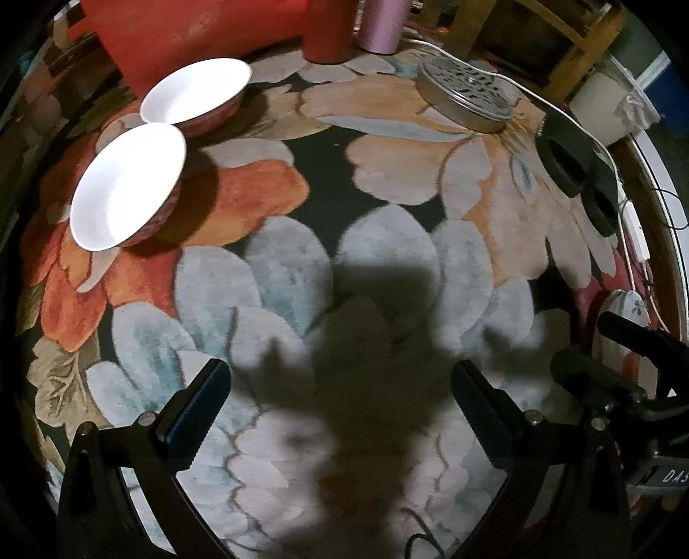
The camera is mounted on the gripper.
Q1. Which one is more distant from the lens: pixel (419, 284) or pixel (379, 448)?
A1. pixel (419, 284)

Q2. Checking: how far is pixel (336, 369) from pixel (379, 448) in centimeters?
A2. 6.8 cm

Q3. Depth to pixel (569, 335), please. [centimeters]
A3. 20.9 cm

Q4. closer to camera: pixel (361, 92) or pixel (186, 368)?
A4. pixel (186, 368)

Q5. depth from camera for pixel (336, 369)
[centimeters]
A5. 17.3 cm

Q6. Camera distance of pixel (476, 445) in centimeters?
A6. 17.2 cm

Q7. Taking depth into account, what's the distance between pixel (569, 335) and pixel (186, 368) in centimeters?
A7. 36.4 cm

